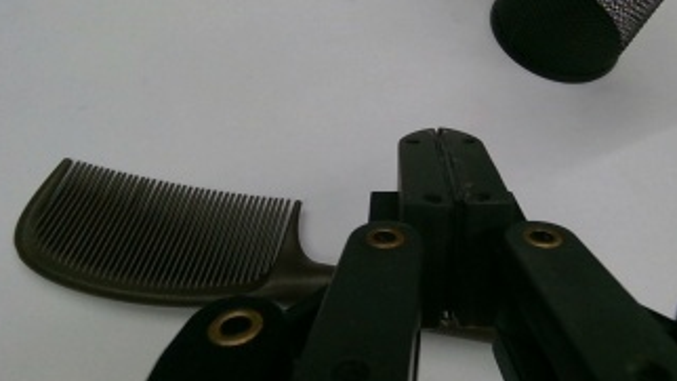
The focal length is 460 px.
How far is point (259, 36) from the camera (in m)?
0.249
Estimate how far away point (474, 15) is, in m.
0.285
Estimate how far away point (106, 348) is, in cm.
16.5
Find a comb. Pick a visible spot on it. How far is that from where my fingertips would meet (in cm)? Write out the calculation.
Where the fingertips would meet: at (446, 176), depth ≈ 11.2 cm
Comb: at (137, 238), depth ≈ 18.5 cm
Forward = object depth − fingertip depth = 18.5 − 11.2 = 7.3 cm
Right of the fingertips ≈ -11.9 cm
Down from the fingertips ≈ 2.7 cm
Total distance = √(forward² + right² + down²) = √(7.3² + (-11.9)² + 2.7²) = 14.2 cm
